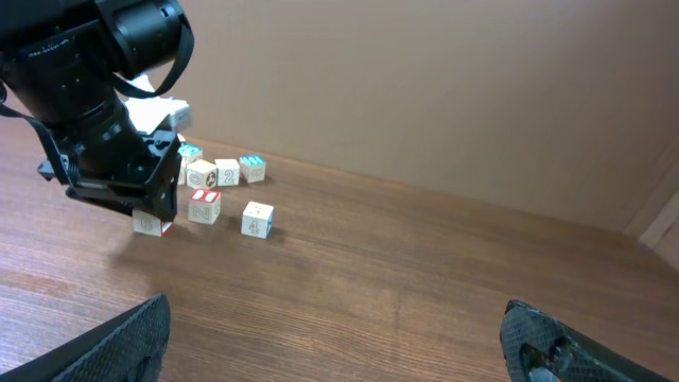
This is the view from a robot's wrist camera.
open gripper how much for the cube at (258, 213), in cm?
3.3 centimeters
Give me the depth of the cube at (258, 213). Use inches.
15.7 inches
